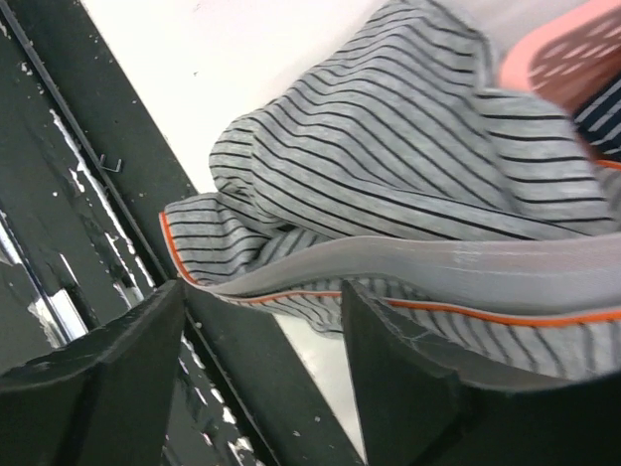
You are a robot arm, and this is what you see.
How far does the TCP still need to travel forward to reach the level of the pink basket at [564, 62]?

approx. 6.2 cm

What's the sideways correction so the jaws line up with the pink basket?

right: 10.7 cm

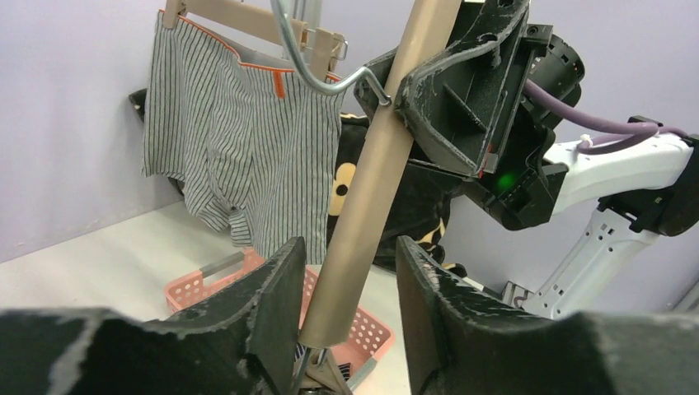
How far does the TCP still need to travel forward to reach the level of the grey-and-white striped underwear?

approx. 25.5 cm

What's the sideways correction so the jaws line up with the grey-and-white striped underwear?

left: 13.7 cm

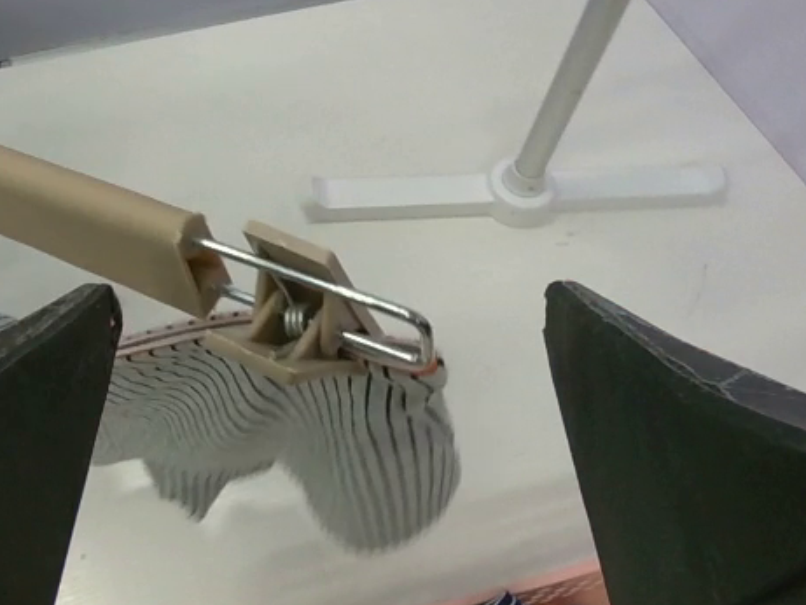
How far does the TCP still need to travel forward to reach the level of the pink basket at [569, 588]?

approx. 2.2 cm

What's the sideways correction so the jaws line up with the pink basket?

right: 13.4 cm

